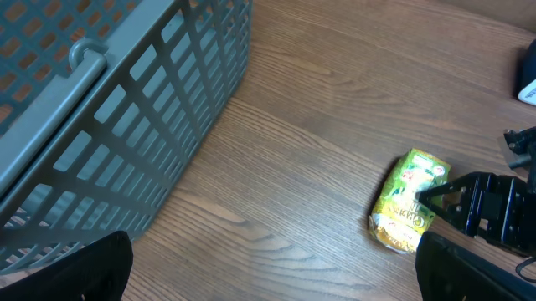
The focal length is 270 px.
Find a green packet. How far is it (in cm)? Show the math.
Pixel: (400, 218)
Edges: (386, 246), (431, 155)
Apparent size = √((431 - 386)² + (246 - 155)²) = 102 px
Actual size ≈ 13.8 cm
Distance from the camera = focal length · actual size / apparent size = 270 · 13.8 / 102 = 36.5 cm
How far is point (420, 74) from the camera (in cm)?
46.1
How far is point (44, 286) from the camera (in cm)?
6.2
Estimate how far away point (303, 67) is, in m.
0.464
